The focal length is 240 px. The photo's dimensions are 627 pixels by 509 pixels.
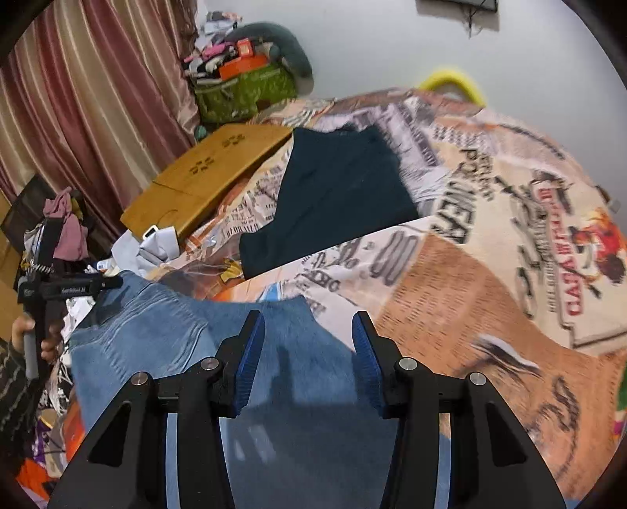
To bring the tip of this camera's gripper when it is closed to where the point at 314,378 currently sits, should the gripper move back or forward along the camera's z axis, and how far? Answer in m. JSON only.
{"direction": "forward", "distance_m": 0.024}

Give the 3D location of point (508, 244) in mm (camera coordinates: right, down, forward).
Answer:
(240, -19, 213)

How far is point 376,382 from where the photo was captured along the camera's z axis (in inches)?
2.95

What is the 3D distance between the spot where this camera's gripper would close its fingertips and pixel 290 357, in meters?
0.05

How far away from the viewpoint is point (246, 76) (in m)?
1.02

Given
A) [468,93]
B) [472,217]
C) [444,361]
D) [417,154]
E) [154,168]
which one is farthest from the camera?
[154,168]

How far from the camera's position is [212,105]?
4.154 feet

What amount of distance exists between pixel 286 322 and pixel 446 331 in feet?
0.47

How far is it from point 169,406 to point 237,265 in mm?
300

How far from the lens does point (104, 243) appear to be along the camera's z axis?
3.889 ft

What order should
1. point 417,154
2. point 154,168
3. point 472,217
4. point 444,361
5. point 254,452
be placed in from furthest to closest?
1. point 154,168
2. point 417,154
3. point 472,217
4. point 444,361
5. point 254,452

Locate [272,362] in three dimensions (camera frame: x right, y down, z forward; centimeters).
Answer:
(-2.4, 7.4, 16.2)

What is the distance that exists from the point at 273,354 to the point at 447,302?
0.528ft

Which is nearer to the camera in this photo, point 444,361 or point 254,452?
point 254,452

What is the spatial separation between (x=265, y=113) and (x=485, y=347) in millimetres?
996

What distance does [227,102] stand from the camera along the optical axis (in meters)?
1.19

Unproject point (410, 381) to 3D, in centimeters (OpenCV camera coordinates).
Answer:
(3.4, 4.0, 6.7)

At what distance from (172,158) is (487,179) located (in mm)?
1611

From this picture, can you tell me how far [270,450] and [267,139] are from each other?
2.239 feet

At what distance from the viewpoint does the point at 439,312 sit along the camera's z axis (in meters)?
0.20

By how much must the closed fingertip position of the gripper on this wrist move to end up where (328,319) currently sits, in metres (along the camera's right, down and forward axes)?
(0.018, 0.015, 0.076)

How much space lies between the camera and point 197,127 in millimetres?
1369

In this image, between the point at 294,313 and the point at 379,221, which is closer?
the point at 294,313

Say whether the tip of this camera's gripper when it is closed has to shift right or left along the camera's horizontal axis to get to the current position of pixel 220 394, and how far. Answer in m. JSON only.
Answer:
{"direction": "left", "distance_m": 0.029}

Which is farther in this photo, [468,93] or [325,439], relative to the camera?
[468,93]

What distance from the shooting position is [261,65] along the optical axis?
3.446ft

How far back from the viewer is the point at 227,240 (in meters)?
0.37
